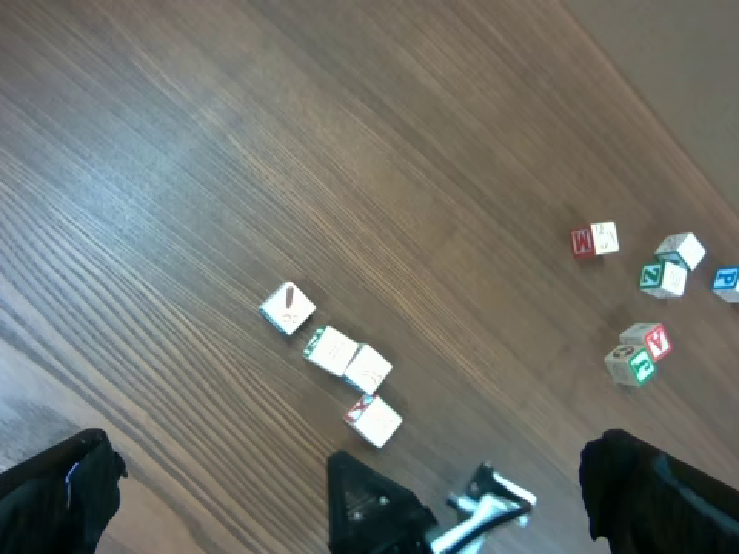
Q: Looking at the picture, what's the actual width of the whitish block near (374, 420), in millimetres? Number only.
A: 38
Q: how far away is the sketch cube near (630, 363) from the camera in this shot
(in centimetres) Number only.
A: 48.4
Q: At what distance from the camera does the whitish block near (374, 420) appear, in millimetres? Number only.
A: 397
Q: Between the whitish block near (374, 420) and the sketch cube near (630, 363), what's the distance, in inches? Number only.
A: 10.6
